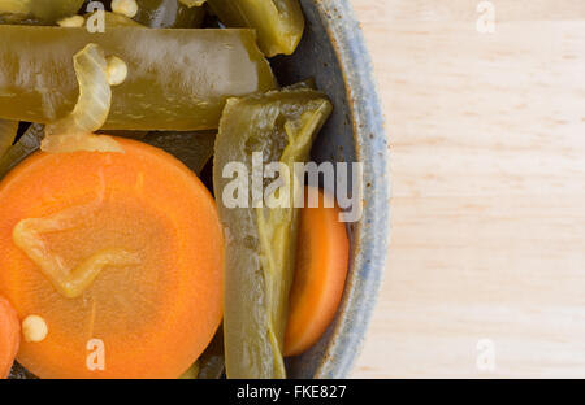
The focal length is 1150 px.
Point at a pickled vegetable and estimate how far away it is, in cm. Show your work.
Location: (260, 222)
Opposite edges: (250, 375), (273, 92)
Apparent span = sqrt((273 - 250)**2 + (375 - 92)**2) = 284 px
Actual span ~ 4.5 cm
Distance from the camera = focal length * actual span / apparent span = 1150 * 4.5 / 284 = 18.2 cm
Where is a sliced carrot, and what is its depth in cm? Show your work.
Location: (316, 275)
Opposite edges: (302, 352), (330, 196)
Apparent span = sqrt((330 - 302)**2 + (352 - 196)**2) = 158 px
Actual span ~ 2.6 cm
Distance from the camera = focal length * actual span / apparent span = 1150 * 2.6 / 158 = 18.9 cm
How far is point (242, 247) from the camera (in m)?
0.181
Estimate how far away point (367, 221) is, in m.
0.174
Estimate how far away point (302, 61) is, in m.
0.191
